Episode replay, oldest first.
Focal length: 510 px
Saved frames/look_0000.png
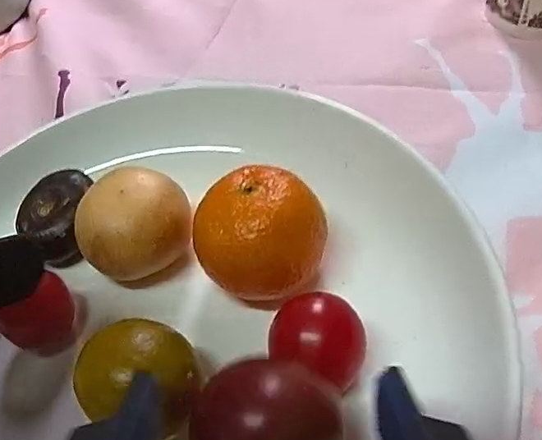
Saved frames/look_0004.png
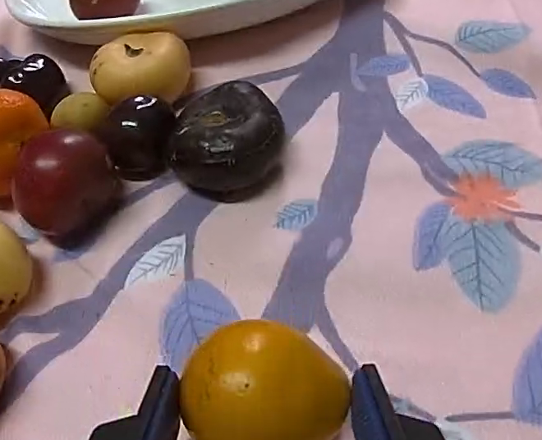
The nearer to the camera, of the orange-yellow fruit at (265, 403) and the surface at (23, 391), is the orange-yellow fruit at (265, 403).
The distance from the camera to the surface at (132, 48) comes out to 0.215 metres.
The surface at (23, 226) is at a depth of 0.187 metres.
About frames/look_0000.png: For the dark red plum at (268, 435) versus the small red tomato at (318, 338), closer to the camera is the dark red plum.
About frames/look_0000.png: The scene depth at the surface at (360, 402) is 0.151 metres.
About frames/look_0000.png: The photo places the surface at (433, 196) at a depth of 0.168 metres.
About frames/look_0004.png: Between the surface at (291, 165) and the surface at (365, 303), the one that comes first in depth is the surface at (365, 303).
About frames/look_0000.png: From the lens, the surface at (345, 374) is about 0.140 metres away.
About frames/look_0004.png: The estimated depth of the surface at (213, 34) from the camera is 0.259 metres.
